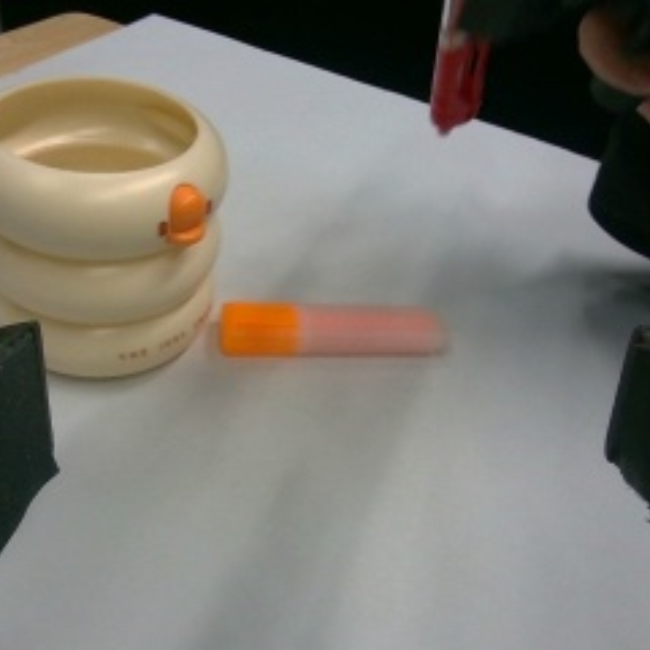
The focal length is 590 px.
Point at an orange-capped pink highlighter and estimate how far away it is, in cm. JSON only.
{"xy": [266, 329], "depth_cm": 27.8}
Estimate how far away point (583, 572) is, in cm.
23.1
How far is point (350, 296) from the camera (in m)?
0.330
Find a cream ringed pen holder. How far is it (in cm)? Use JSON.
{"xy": [88, 155], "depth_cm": 26.6}
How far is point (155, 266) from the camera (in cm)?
22.3
